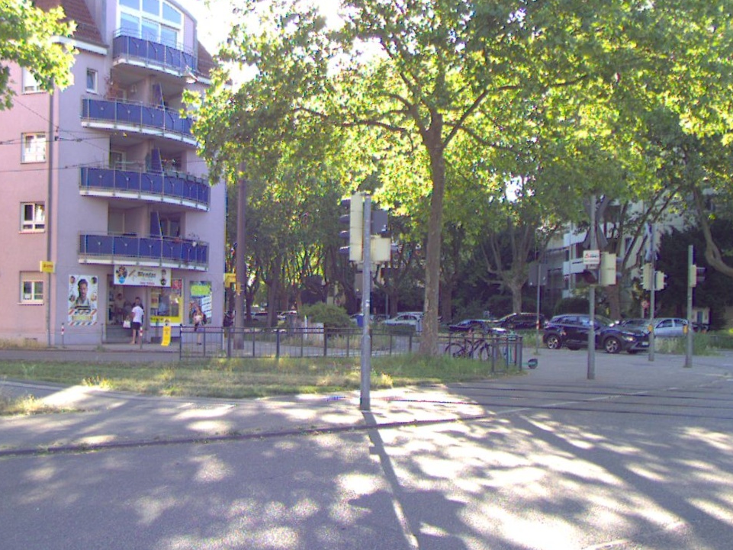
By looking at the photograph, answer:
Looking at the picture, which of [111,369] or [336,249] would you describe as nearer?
[336,249]

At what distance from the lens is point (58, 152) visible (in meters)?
29.4

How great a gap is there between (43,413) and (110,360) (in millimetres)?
9777

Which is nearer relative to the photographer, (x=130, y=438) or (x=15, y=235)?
(x=130, y=438)

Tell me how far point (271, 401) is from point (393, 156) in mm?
12961

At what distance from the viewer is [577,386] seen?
55.6 ft

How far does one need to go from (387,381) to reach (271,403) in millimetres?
4599

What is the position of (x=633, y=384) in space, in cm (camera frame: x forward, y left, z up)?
(1722, -568, -231)

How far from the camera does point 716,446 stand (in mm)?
9583

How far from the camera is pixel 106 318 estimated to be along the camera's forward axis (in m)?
32.7

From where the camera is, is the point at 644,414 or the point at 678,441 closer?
the point at 678,441

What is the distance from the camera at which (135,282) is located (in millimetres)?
32580

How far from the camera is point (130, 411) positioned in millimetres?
10788

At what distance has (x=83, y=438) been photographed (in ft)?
27.3

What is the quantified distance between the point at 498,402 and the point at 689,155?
31.1 metres

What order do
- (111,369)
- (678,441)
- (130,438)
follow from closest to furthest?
1. (130,438)
2. (678,441)
3. (111,369)

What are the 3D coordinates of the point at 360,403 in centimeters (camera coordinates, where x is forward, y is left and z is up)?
(1251, 13, -204)

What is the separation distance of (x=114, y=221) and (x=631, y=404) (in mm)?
25748

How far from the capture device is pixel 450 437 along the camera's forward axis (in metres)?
9.74

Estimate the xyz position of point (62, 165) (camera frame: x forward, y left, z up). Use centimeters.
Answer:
(2949, 1242, 433)

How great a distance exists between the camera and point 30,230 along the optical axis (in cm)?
2923

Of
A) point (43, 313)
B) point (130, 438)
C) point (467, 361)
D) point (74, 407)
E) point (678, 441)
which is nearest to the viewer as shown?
point (130, 438)

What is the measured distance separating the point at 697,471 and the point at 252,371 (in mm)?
10799
